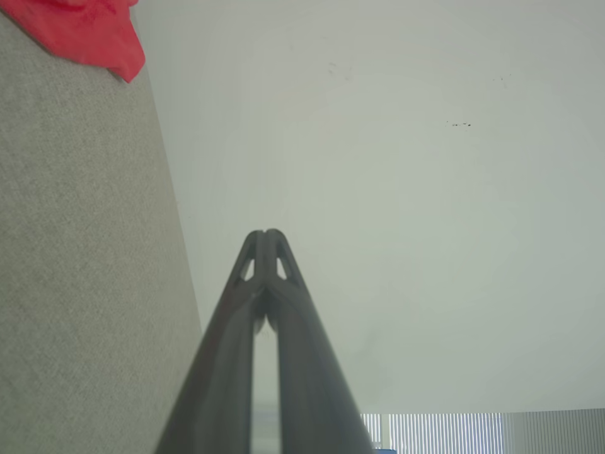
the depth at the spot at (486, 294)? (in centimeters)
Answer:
84.8 centimeters
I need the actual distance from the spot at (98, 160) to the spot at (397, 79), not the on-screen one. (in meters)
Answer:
0.505 meters
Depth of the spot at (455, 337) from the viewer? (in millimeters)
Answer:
947 millimeters
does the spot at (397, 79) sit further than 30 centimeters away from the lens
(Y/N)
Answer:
Y
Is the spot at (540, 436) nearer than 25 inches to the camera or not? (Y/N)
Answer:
N
